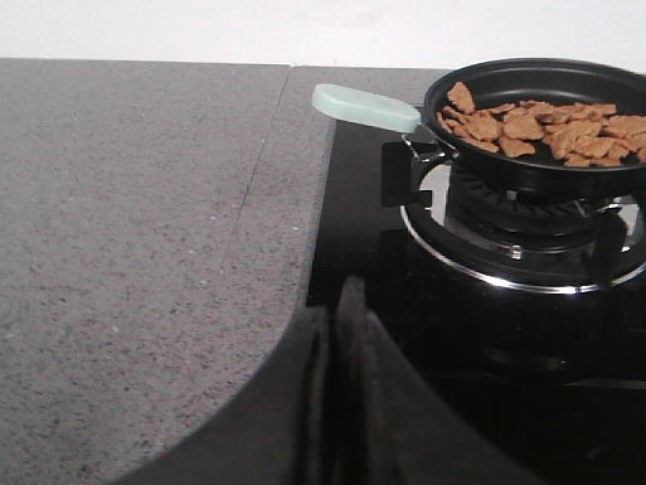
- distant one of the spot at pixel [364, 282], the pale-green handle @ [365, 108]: spot at pixel [364, 282]
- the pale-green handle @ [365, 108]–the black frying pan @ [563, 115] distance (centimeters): 14.5
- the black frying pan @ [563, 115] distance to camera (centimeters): 39.2
